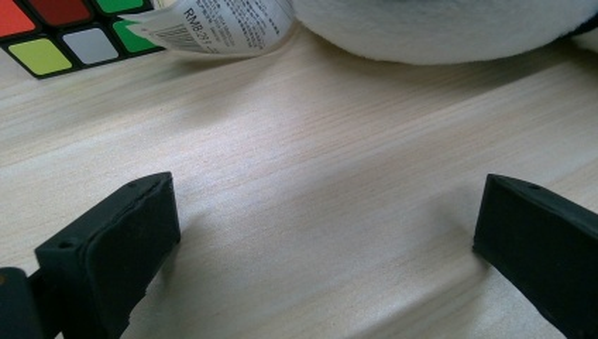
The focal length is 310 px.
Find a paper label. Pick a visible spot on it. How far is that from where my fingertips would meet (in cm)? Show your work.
Where the fingertips would meet: pixel (325, 190), depth ~ 11.4 cm
Paper label: pixel (233, 27), depth ~ 11.1 cm
Forward = object depth - fingertip depth = 11.1 - 11.4 = -0.3 cm
Right of the fingertips ~ -3.3 cm
Down from the fingertips ~ -5.9 cm
Straight-line distance = sqrt(forward**2 + right**2 + down**2) = sqrt((-0.3)**2 + (-3.3)**2 + (-5.9)**2) = 6.8 cm
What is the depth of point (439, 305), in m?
0.088
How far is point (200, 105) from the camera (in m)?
0.121
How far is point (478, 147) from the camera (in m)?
0.112
